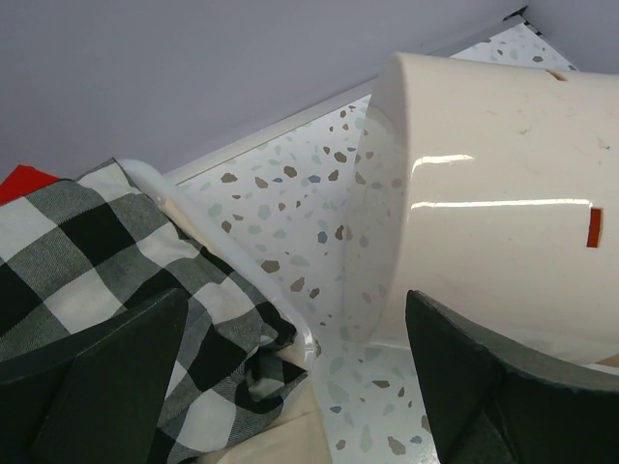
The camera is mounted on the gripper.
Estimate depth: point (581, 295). The depth is 21.6 cm.
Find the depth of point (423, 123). Somewhere near 21.5 cm.
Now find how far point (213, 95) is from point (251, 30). Around 8.5 cm, point to point.
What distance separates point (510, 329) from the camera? The depth is 23.4 cm.
